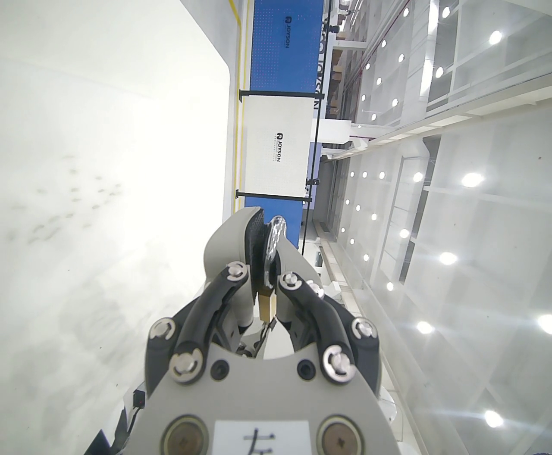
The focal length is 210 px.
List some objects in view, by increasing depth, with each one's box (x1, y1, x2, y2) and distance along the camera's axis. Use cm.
1. ceiling light: [461, 173, 484, 187], 310.0 cm
2. white display board: [240, 96, 313, 197], 317.8 cm
3. ceiling light: [439, 252, 458, 265], 352.8 cm
4. ceiling light: [417, 321, 434, 334], 387.8 cm

